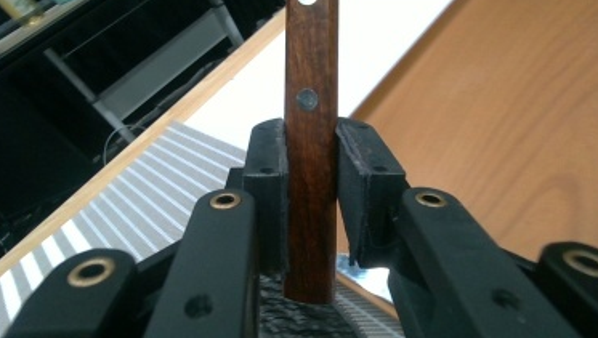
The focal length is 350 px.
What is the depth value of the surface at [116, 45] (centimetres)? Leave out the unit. 155.1
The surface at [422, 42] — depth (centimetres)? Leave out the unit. 31.2
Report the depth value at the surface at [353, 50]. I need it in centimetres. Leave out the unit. 36.6
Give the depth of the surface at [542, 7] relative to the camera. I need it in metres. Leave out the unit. 0.293
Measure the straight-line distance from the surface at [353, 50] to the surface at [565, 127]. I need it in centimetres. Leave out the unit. 21.1
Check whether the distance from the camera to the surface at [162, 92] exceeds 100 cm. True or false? true
